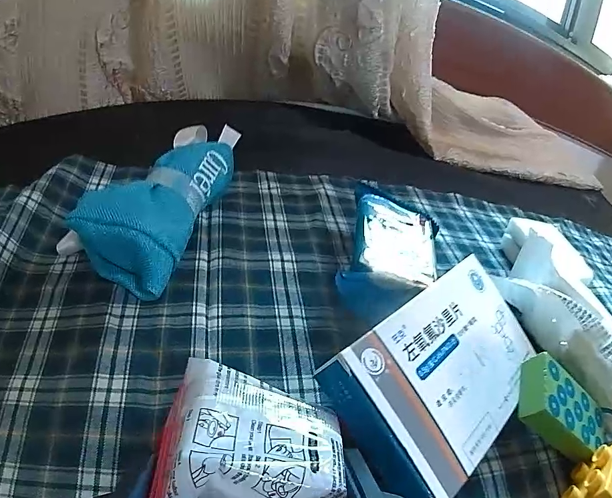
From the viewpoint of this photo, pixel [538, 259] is 8.7 in away.
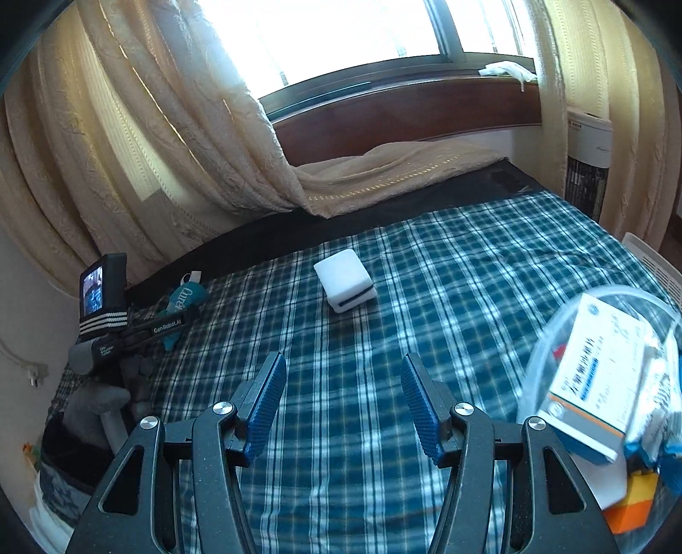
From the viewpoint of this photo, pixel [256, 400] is 3.2 in away.
